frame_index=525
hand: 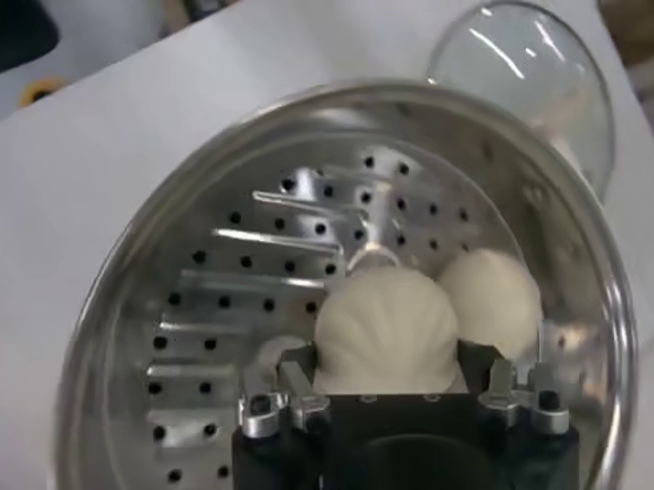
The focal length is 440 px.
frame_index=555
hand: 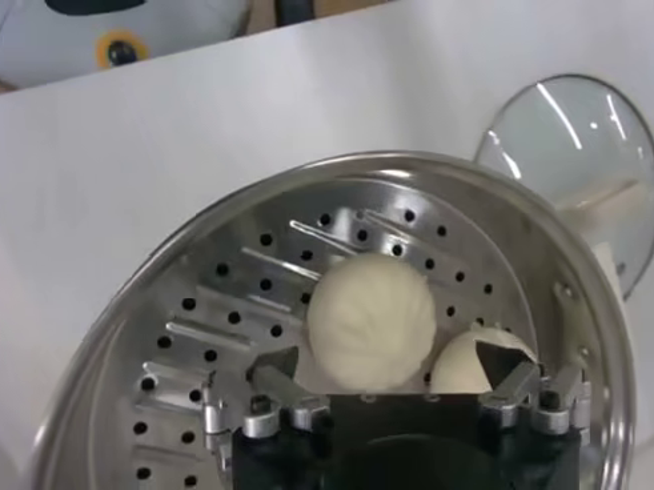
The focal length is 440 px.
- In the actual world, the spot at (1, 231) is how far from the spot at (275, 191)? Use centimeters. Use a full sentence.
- The Euclidean distance from the spot at (1, 231) to the spot at (275, 191) measures 27.2 centimeters.
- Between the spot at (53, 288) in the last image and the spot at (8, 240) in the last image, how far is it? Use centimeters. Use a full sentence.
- The Euclidean distance from the spot at (8, 240) in the last image to the spot at (53, 288) in the last image measures 4.6 centimeters.
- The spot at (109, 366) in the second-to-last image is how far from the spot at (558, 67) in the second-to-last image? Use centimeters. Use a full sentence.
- The distance separating the spot at (558, 67) in the second-to-last image and the spot at (109, 366) in the second-to-last image is roughly 57.3 centimeters.
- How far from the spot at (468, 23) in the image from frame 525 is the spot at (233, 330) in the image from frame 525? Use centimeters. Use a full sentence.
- The spot at (468, 23) in the image from frame 525 lies at a distance from the spot at (233, 330) in the image from frame 525 of about 44.0 centimeters.
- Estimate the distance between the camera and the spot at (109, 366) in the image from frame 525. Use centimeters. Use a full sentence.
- In camera coordinates, the spot at (109, 366) in the image from frame 525 has a depth of 21.4 centimeters.
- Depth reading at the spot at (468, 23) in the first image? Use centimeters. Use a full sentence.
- Along the camera's viewing axis, the spot at (468, 23) in the first image is 48.8 centimeters out.
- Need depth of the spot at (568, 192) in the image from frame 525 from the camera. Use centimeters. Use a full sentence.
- The depth at the spot at (568, 192) in the image from frame 525 is 23.6 centimeters.
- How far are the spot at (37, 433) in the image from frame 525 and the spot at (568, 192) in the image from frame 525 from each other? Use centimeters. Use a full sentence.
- In the real scene, the spot at (37, 433) in the image from frame 525 and the spot at (568, 192) in the image from frame 525 are separated by 40.5 centimeters, point to point.
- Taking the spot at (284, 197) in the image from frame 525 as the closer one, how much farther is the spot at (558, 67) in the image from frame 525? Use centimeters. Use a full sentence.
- The spot at (558, 67) in the image from frame 525 is farther from the camera than the spot at (284, 197) in the image from frame 525 by 27.0 centimeters.
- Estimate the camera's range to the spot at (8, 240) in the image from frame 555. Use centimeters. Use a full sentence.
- The spot at (8, 240) in the image from frame 555 is at a depth of 34.6 centimeters.
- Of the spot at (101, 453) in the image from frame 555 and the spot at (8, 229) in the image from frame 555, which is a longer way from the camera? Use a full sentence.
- Between the spot at (101, 453) in the image from frame 555 and the spot at (8, 229) in the image from frame 555, the object deeper in the scene is the spot at (8, 229) in the image from frame 555.
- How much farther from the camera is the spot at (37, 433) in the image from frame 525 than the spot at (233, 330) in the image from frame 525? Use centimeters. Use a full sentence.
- How much farther the spot at (37, 433) in the image from frame 525 is than the spot at (233, 330) in the image from frame 525 from the camera: 10.1 centimeters.
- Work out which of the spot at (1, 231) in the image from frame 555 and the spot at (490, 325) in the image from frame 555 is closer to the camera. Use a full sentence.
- Out of the spot at (1, 231) in the image from frame 555 and the spot at (490, 325) in the image from frame 555, closest to the camera is the spot at (490, 325) in the image from frame 555.
